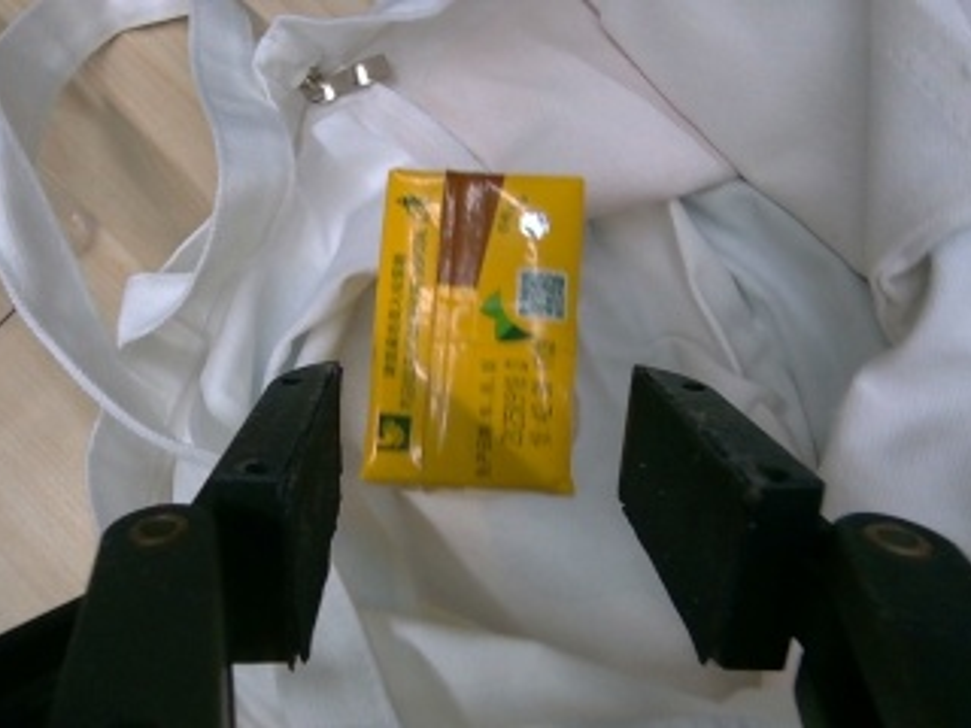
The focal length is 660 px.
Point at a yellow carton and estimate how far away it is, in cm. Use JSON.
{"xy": [483, 232], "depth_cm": 13.0}
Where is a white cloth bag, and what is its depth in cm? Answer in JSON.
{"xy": [814, 147], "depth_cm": 18.8}
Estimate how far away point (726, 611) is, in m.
0.074
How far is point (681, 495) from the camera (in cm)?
8.6
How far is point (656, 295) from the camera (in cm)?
23.0
